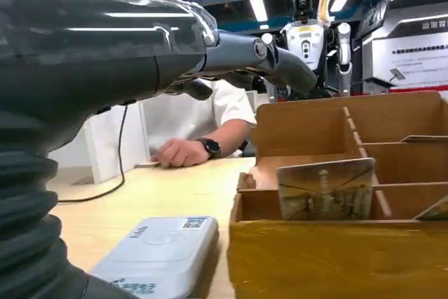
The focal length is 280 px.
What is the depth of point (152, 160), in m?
0.706
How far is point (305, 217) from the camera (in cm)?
17.8
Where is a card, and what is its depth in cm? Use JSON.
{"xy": [325, 189], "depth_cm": 16.2}
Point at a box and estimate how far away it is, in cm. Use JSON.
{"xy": [365, 264], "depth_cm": 16.2}
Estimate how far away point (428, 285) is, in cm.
15.9
